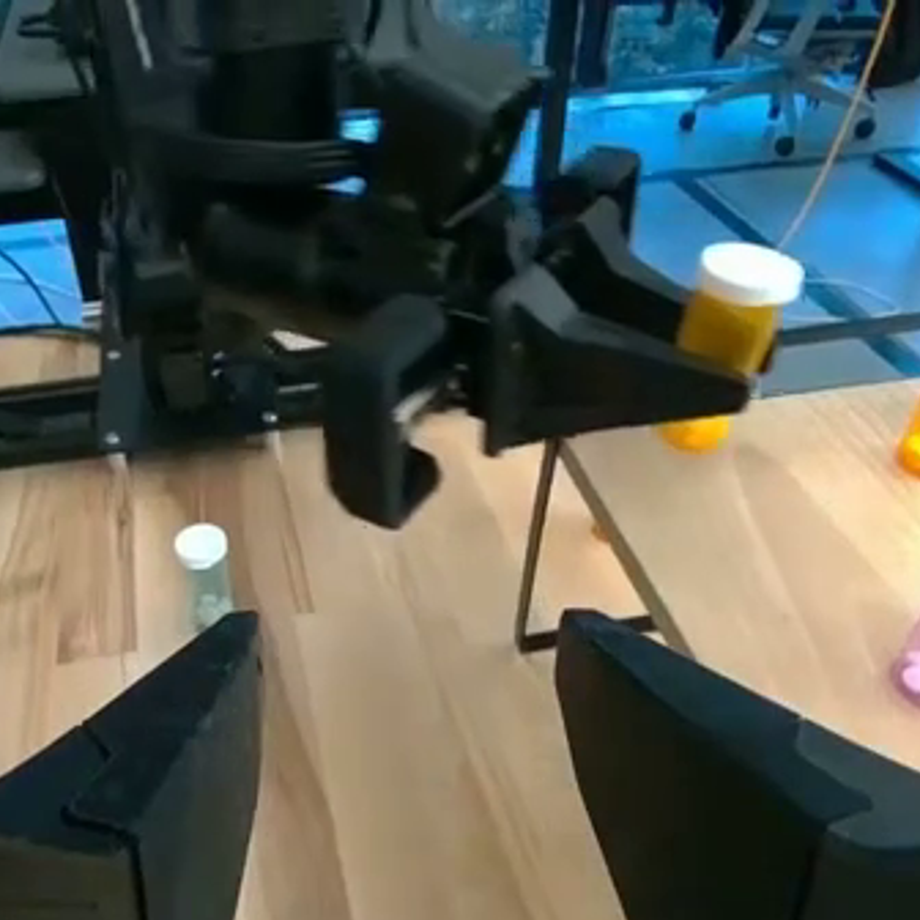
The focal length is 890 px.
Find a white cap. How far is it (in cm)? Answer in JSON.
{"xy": [751, 275], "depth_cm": 28.4}
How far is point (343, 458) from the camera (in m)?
0.266
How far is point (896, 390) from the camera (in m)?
0.397
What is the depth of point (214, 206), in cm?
34.5
